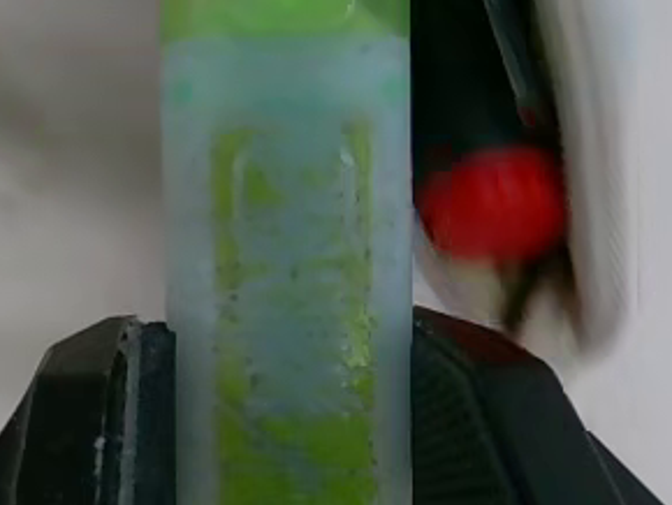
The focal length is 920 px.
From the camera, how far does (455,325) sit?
9.3cm

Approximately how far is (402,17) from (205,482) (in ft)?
0.16

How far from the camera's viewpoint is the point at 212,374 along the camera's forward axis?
0.09 meters

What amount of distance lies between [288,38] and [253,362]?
0.03 metres

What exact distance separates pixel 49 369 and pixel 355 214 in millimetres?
33

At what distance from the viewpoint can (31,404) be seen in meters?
0.07

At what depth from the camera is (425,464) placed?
0.09 m

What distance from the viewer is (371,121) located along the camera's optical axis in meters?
0.09

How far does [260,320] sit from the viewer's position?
0.09m

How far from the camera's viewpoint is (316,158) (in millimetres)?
88

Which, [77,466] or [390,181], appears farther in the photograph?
[390,181]

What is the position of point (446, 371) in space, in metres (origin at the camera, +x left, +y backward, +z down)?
(-0.009, -0.083, 0.010)

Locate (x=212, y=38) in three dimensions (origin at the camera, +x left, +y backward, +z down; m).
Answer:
(0.012, -0.087, -0.021)

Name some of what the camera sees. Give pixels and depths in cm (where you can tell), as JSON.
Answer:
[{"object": "red marker", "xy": [494, 202]}, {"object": "highlighter", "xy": [281, 156], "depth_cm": 8.8}]

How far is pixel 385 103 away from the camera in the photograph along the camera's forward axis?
91 millimetres
